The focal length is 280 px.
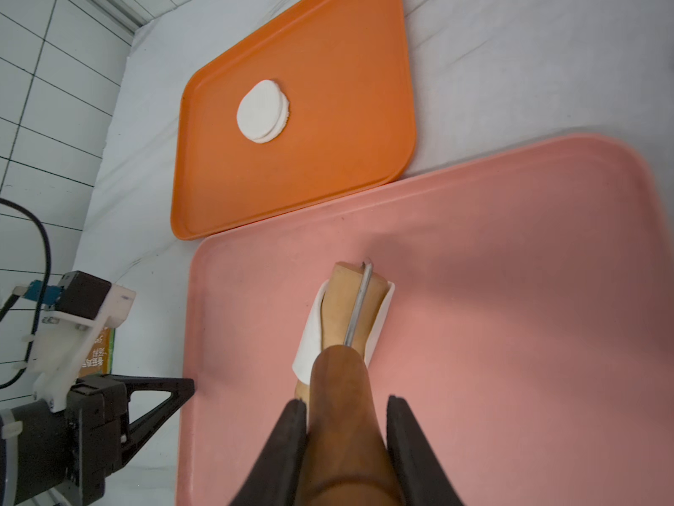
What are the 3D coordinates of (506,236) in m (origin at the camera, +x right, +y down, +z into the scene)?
(0.110, -0.010, 0.178)

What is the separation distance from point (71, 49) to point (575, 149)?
2.477 feet

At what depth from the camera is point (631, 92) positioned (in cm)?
16.0

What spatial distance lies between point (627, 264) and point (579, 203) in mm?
39

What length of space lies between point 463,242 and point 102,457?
28.1 cm

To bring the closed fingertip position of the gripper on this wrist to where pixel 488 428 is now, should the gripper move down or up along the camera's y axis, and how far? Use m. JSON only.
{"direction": "down", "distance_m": 0.048}

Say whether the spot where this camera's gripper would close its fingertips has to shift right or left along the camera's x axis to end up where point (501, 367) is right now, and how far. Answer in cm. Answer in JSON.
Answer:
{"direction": "right", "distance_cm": 9.6}

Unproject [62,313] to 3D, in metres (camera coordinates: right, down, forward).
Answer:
(-0.197, 0.041, 0.210)

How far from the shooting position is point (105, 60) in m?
0.55

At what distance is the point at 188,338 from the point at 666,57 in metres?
0.42

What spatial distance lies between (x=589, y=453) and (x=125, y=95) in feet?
2.38

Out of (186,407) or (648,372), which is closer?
(648,372)

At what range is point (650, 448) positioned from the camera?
0.13 metres

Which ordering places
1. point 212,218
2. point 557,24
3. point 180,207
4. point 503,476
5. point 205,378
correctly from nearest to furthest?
point 503,476 < point 557,24 < point 205,378 < point 212,218 < point 180,207

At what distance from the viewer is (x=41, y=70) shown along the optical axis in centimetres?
48.5

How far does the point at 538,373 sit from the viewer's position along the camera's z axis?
6.24 inches

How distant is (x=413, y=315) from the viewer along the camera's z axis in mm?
199

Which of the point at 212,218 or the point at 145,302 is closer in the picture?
the point at 212,218

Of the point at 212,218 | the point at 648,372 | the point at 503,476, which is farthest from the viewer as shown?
the point at 212,218

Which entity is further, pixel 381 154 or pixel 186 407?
pixel 186 407

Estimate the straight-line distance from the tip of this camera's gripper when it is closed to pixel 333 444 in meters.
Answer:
0.03

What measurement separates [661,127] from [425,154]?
13.1 cm

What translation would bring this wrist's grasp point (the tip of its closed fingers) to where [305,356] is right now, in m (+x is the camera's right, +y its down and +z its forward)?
(-0.024, 0.010, 0.083)

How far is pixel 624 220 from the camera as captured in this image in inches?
5.95

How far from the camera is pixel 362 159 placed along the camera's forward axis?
0.24 m

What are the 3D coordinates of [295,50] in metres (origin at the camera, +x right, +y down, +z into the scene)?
(-0.044, -0.205, 0.309)

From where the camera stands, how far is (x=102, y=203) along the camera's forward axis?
1.580 feet
